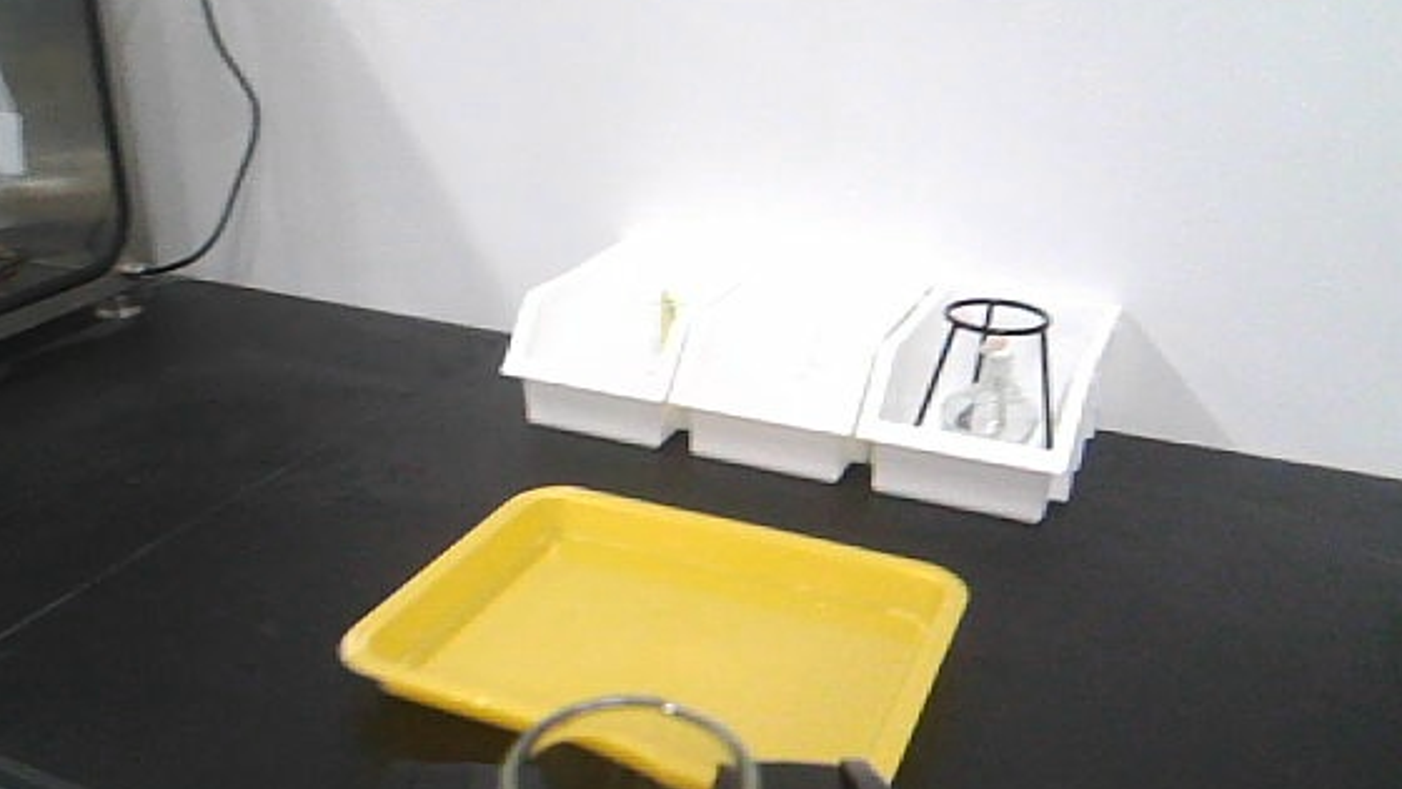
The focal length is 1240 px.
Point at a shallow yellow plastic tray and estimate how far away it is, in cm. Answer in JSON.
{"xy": [579, 594], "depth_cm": 84.4}
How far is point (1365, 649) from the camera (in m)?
0.785
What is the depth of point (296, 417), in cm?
112.6
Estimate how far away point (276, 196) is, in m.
1.398
